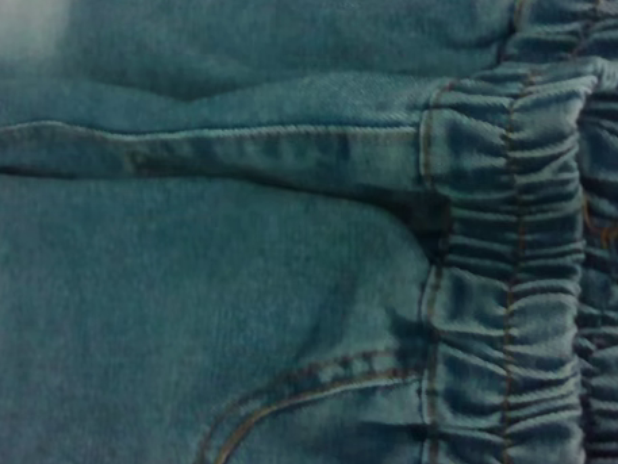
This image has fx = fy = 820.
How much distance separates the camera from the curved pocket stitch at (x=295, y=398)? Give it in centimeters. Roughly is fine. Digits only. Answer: 24
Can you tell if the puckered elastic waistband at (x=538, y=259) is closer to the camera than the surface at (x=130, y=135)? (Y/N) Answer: Y
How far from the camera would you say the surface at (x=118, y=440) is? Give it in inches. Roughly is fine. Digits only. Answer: 11
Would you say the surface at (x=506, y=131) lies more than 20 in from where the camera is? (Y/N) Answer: N
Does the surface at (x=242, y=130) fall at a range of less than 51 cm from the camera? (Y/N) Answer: Y
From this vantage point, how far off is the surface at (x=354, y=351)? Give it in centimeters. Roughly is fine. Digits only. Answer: 24
